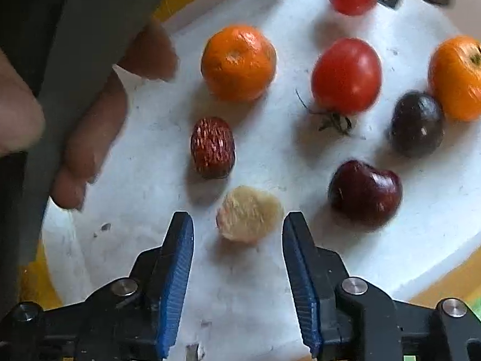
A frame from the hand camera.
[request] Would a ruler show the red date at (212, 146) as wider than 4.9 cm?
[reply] Nope
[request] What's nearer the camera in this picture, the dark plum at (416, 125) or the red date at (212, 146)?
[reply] dark plum
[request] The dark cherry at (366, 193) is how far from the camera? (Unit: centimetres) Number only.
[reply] 11.5
